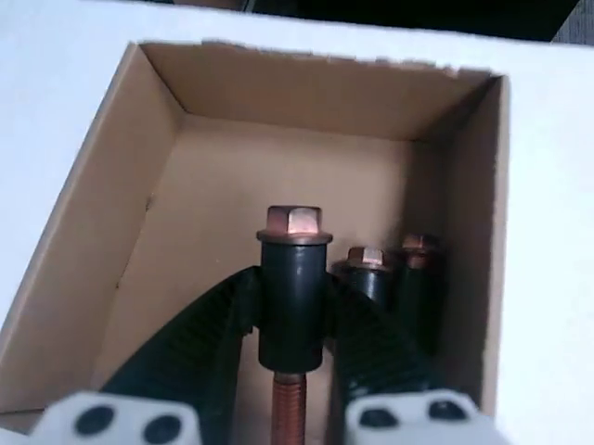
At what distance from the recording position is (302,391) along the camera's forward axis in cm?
12.9

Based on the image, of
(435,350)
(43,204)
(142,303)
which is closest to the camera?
(435,350)

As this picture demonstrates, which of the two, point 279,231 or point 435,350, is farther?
point 435,350

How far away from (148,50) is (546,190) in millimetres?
186

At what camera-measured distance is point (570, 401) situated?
0.518 ft

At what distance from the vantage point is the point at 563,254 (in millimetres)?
177

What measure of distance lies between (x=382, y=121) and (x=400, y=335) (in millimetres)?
120

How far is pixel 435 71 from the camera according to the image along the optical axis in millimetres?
165

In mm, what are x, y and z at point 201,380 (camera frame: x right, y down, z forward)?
(-18, 33, 85)

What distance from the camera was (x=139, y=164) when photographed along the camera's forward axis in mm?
197

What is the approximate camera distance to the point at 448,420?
75mm

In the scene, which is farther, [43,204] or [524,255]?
[43,204]

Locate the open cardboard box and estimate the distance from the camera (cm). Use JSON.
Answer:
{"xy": [103, 212], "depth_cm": 17.9}

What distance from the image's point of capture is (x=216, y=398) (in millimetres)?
82

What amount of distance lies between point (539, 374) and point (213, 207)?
0.155m

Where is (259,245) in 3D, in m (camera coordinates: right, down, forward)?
(-0.016, 0.014, 0.195)

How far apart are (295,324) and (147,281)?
0.325ft

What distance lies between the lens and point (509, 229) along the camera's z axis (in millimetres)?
183
